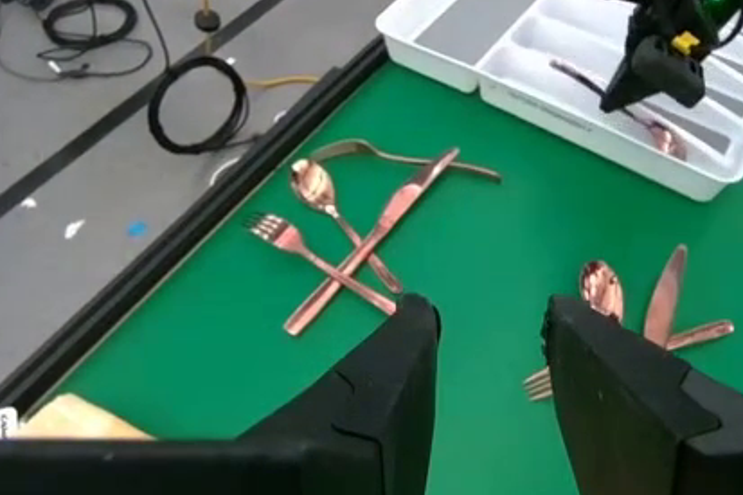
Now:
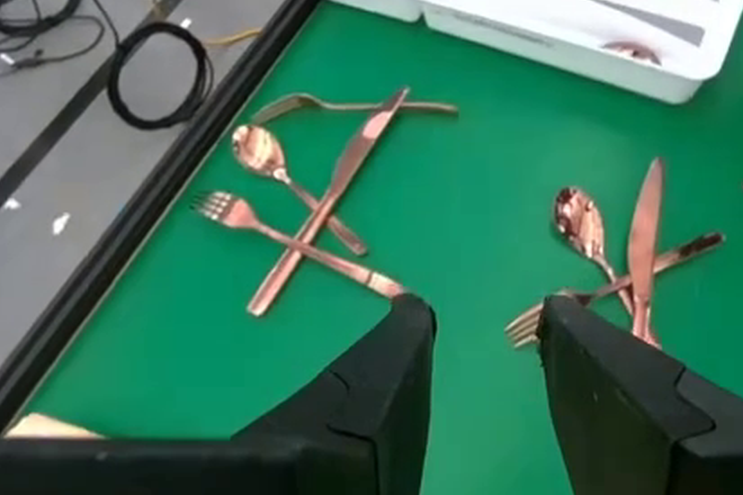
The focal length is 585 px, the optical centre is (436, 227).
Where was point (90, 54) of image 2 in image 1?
[134, 75]
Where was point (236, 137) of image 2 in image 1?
[296, 169]
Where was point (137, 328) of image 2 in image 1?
[176, 329]
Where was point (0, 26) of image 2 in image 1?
[55, 36]
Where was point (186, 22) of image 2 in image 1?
[230, 60]
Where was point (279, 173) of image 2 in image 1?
[330, 208]
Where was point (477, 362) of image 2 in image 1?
[494, 409]
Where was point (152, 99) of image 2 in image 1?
[186, 126]
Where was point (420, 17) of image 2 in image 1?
[475, 89]
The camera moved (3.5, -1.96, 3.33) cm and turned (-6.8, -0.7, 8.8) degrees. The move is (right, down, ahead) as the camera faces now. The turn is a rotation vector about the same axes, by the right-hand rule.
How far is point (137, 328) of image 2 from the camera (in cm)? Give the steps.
Match in image 1: (176, 329)
Lens distortion: small
Corrected for the turn = (176, 329) rotated by (6.8, 0.7, -8.8) degrees = (202, 295)
Disparity in x = 202 - 137 = 65 px
Pixels from centre = 202 - 436 = -234 px
Depth = (focal length * move right - pixels from centre * move ahead) / disparity = (585 * 3.5 - (-234) * 3.33) / 65 = (2047.5 - (-779.22)) / 65 = 2826.72 / 65 = 43.5 cm
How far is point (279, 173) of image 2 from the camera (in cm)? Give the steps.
Match in image 1: (330, 208)
Lens distortion: small
Corrected for the turn = (330, 208) rotated by (6.8, 0.7, -8.8) degrees = (329, 154)
Disparity in x = 329 - 279 = 50 px
Pixels from centre = 329 - 436 = -107 px
Depth = (focal length * move right - pixels from centre * move ahead) / disparity = (585 * 3.5 - (-107) * 3.33) / 50 = (2047.5 - (-356.31)) / 50 = 2403.81 / 50 = 48.1 cm
